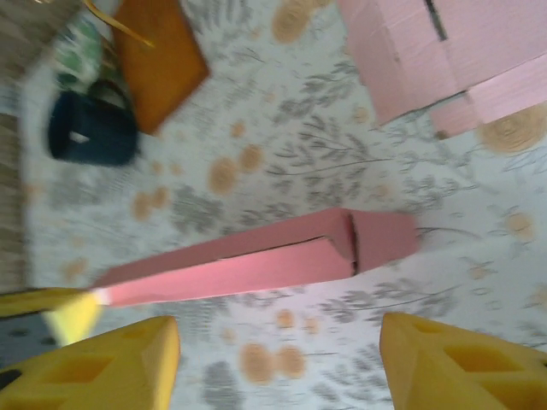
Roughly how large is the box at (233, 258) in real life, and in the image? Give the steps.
Actual size ≈ 23.6 cm
Endpoints: (100, 278), (415, 232)
Size in the image = √((415 − 100)² + (278 − 232)²) = 318 px
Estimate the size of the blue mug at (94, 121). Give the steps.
Actual size ≈ 10.6 cm
Endpoints: (49, 119), (136, 124)
Size in the image = √((136 − 49)² + (124 − 119)²) = 87 px
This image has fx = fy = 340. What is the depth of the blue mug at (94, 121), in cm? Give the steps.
Distance from the camera = focal length × actual size / size in the image = 340 × 10.6 / 87 = 41.4 cm
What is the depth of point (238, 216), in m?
0.350
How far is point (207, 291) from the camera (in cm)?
18.7
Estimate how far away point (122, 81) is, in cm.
45.7
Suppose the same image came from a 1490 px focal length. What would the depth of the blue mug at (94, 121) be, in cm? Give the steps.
Distance from the camera = focal length × actual size / size in the image = 1490 × 10.6 / 87 = 181.5 cm
